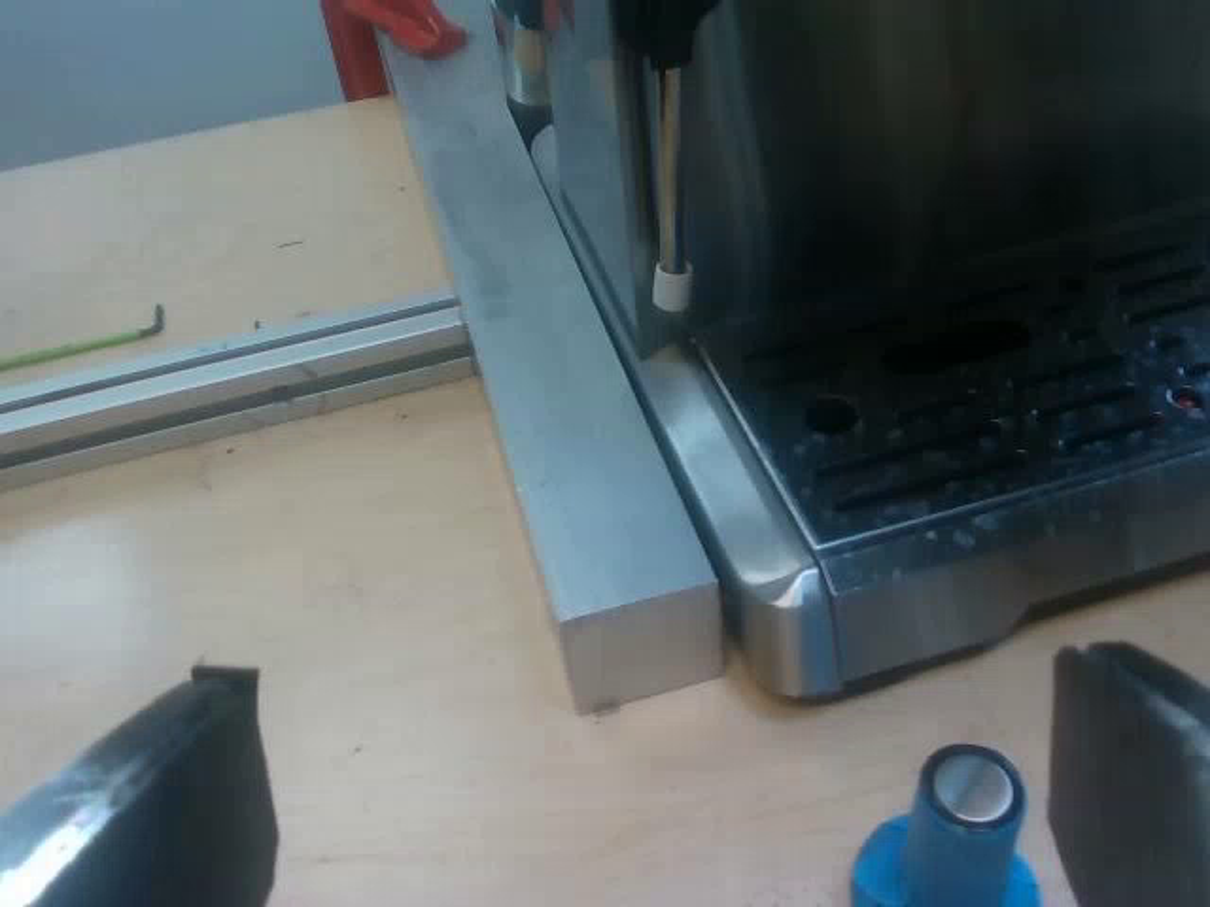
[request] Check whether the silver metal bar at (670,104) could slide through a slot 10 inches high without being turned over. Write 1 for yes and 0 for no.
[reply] 1
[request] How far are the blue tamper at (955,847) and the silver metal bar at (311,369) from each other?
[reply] 12.5 inches
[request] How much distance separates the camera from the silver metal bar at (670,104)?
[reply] 13.6 inches
